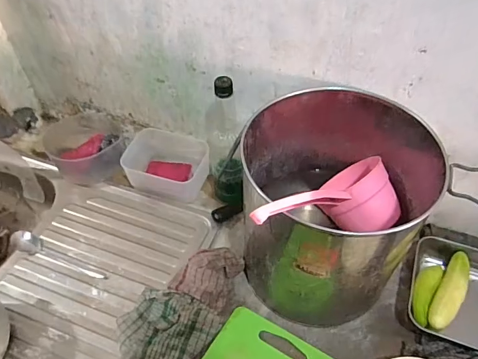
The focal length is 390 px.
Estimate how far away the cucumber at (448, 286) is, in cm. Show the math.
Edge pixels: (466, 253), (432, 329)
Real size ≈ 14.1 cm
Size in pixels = √((466 − 432)² + (329 − 253)²) = 83 px
Distance = focal length × real size ÷ size in pixels = 390 × 14.1 ÷ 83 = 66.3 cm
